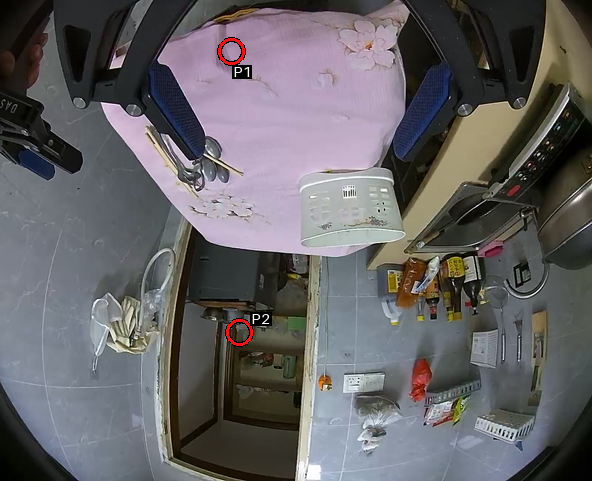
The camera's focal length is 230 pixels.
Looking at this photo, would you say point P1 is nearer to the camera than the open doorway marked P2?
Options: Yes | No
Yes
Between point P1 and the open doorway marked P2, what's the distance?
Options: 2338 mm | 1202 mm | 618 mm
2338 mm
